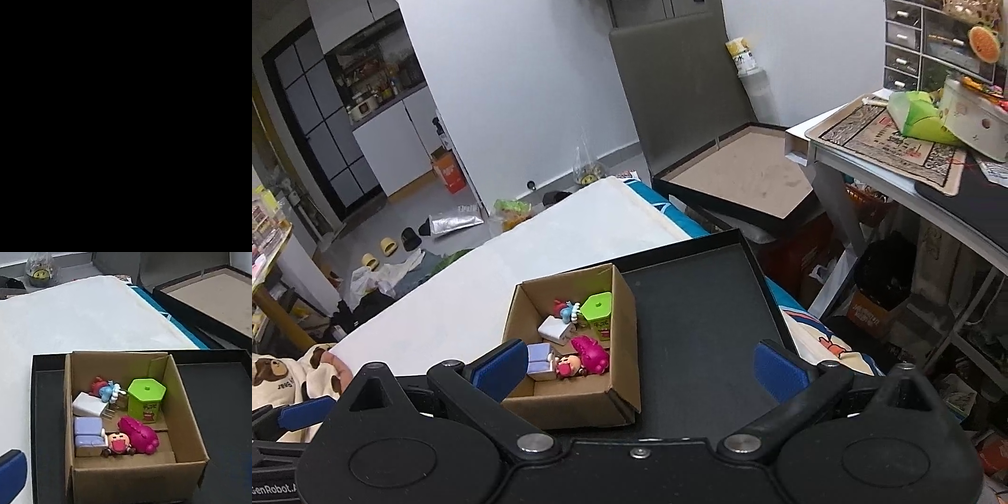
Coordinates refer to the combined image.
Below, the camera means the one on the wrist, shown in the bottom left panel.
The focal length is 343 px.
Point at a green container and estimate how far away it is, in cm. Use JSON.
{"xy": [147, 403], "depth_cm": 48.6}
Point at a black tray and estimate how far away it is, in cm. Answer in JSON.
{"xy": [226, 387], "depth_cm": 62.3}
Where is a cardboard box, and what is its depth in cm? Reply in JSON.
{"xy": [134, 428], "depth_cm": 46.7}
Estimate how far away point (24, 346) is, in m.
0.62
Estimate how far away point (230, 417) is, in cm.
56.7
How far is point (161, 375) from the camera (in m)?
0.53
